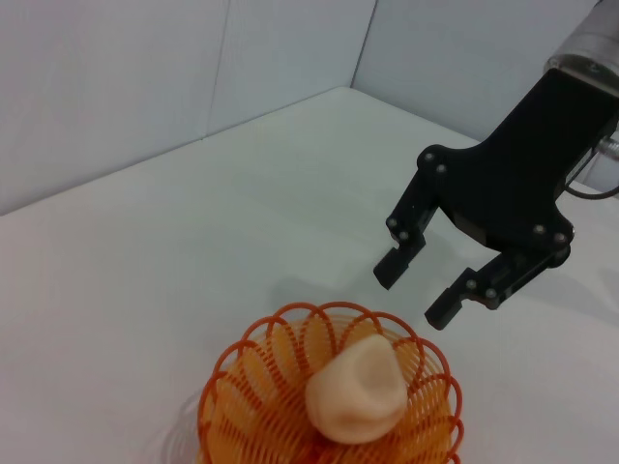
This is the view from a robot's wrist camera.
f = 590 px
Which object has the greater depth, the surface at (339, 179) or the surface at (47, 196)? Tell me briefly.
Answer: The surface at (339, 179).
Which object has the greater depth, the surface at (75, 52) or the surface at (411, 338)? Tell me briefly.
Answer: The surface at (75, 52).
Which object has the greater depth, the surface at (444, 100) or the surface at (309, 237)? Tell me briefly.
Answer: The surface at (444, 100).
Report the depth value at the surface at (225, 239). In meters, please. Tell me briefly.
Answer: About 0.513 m.
